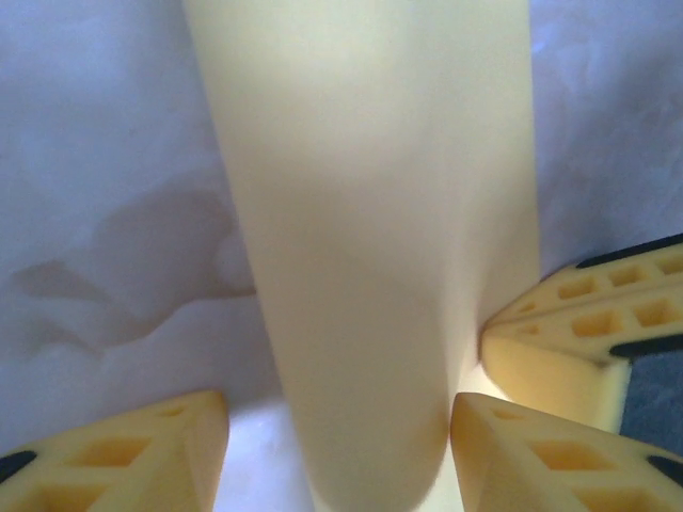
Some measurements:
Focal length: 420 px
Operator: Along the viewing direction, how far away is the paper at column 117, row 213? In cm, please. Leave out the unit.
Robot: 7.7
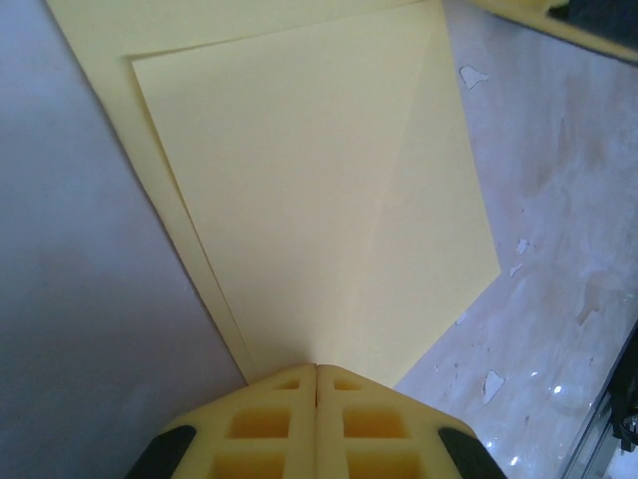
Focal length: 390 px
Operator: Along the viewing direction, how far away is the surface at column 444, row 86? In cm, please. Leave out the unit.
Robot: 11.5
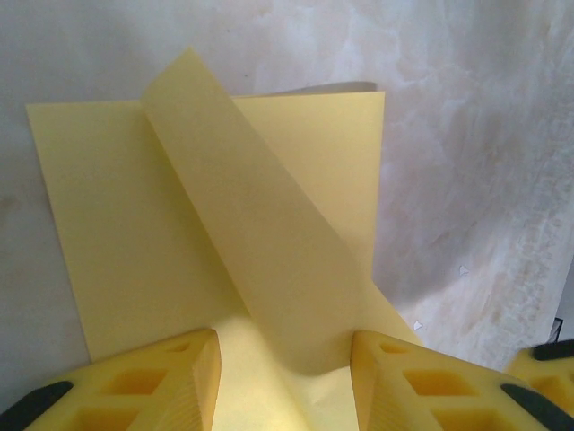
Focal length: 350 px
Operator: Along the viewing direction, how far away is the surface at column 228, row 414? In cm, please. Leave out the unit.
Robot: 10.3
